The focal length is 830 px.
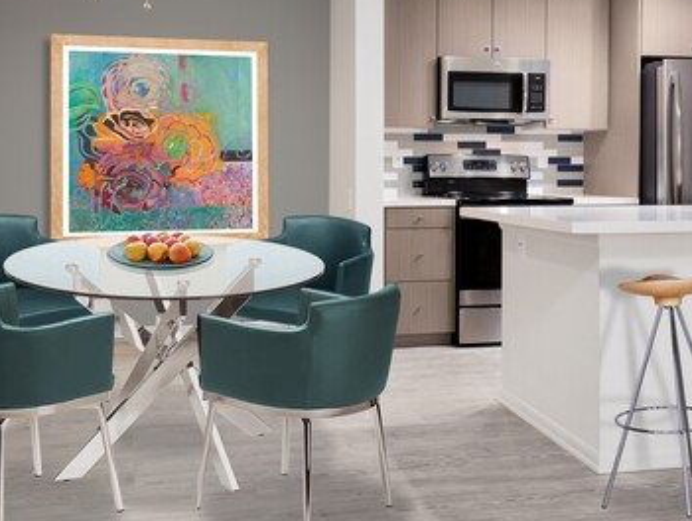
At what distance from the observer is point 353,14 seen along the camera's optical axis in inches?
190

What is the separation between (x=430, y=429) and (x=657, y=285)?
1.29 m

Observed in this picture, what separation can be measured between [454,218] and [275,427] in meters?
2.17

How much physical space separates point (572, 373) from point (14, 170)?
3673 mm

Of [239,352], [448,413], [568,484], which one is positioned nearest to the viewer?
[239,352]

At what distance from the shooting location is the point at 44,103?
5174 millimetres

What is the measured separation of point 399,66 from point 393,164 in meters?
0.73

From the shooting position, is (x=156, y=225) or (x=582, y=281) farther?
(x=156, y=225)

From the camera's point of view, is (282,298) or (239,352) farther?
(282,298)

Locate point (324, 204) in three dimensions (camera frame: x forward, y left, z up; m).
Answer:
(5.69, 0.15, 0.39)

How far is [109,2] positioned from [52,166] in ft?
3.67

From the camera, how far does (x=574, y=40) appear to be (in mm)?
5612

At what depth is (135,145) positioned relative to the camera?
5.29 meters

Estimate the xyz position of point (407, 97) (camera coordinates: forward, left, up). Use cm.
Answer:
(539, -40, 107)

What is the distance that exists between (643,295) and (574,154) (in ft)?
11.1

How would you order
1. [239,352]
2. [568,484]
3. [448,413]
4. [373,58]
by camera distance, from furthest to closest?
[373,58] → [448,413] → [568,484] → [239,352]

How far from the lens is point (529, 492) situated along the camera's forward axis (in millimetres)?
2979

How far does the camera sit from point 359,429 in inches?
144

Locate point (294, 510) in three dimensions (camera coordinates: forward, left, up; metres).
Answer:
(2.82, 0.17, -0.82)

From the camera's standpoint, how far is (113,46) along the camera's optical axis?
5186 mm

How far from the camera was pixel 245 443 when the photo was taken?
348cm

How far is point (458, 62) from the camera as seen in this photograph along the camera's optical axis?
208 inches
